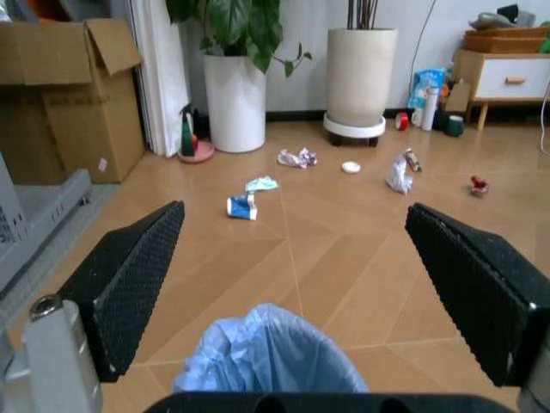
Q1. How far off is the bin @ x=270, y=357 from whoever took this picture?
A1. 41.6 cm or so.

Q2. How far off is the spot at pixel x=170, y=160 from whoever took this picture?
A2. 150.6 cm or so.

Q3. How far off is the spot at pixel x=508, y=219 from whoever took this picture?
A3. 107.9 cm or so.

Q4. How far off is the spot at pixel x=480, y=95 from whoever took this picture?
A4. 177.1 cm or so.

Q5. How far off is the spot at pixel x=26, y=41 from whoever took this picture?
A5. 103.6 cm or so.

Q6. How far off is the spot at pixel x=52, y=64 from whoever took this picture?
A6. 106.7 cm or so.

